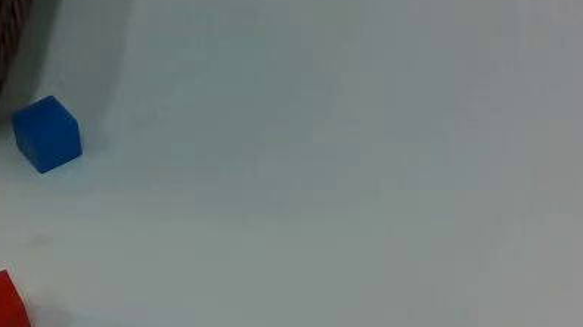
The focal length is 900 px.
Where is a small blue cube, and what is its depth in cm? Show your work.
Location: (45, 127)
Endpoints: (32, 105), (62, 164)
Size in pixels = sqrt((62 - 32)^2 + (164 - 105)^2) = 66 px
Actual size: about 3.9 cm
Distance from the camera = focal length * actual size / size in pixels = 900 * 3.9 / 66 = 53.2 cm
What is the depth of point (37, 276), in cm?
48.5
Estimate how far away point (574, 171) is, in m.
0.524
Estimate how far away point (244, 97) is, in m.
0.572
